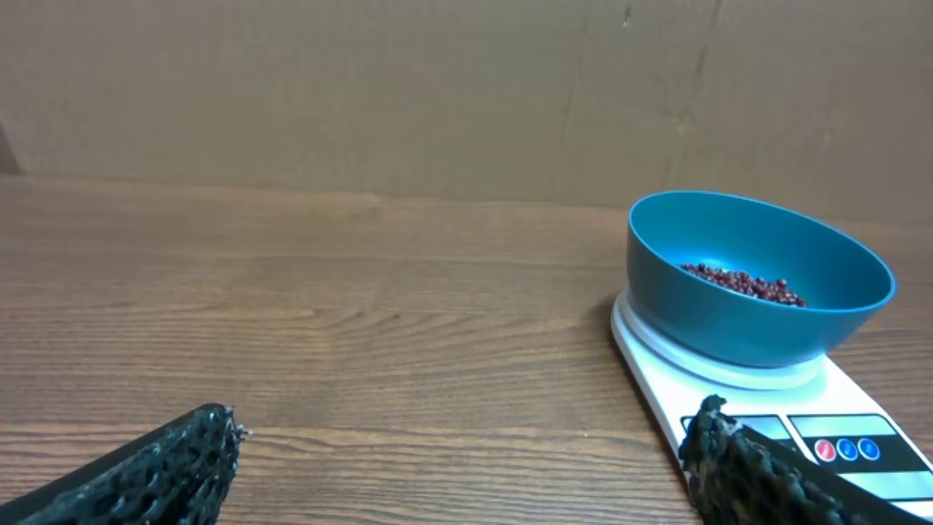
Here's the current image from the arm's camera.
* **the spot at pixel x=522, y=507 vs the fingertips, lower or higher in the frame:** lower
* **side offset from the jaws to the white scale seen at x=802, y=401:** 0.22 m right
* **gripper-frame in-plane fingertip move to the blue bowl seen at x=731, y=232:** 0.23 m right, 0.08 m down
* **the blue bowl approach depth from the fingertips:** 0.31 m
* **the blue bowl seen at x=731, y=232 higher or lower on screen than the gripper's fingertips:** higher
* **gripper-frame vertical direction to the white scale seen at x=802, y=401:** down
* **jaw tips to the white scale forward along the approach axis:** 0.17 m
